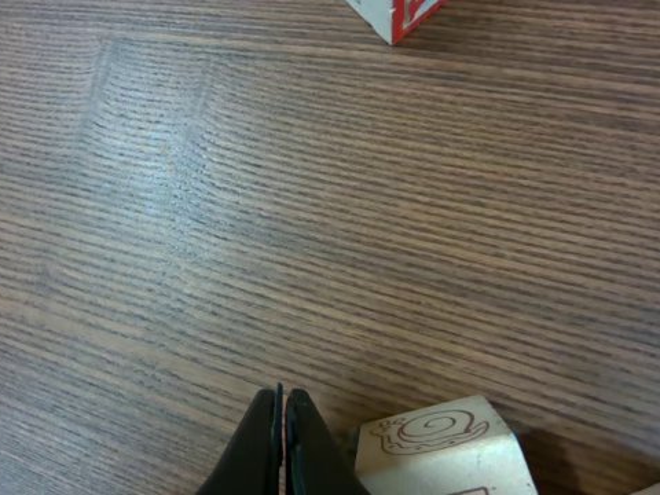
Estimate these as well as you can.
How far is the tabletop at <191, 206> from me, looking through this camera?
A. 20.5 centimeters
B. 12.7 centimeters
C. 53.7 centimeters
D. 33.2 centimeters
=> B. 12.7 centimeters
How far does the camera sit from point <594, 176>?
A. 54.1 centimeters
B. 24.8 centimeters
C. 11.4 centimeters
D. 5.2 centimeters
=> C. 11.4 centimeters
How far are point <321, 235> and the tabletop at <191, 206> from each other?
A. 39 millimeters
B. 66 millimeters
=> A. 39 millimeters
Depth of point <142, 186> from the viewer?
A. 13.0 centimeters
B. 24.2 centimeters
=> A. 13.0 centimeters
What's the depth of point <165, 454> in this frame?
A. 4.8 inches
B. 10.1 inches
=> A. 4.8 inches
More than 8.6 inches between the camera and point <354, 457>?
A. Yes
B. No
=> B. No
